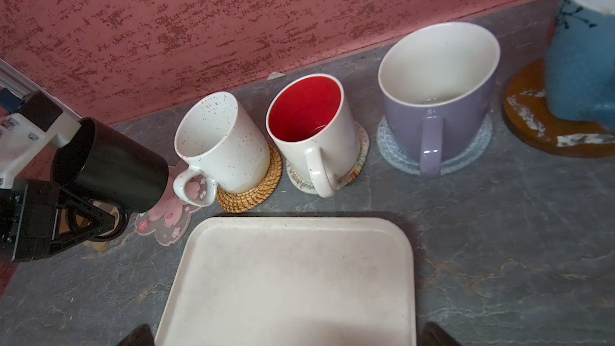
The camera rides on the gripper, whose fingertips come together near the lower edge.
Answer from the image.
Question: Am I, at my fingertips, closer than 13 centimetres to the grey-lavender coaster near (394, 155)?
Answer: Nope

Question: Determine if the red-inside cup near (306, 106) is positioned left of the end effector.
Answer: Nope

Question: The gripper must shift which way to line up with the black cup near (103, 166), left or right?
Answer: left

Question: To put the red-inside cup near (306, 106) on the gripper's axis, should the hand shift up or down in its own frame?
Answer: up

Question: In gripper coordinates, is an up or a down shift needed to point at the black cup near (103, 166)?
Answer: down

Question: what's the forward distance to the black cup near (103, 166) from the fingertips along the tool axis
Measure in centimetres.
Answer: 21.4

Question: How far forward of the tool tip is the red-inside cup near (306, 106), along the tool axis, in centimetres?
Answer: 25.3

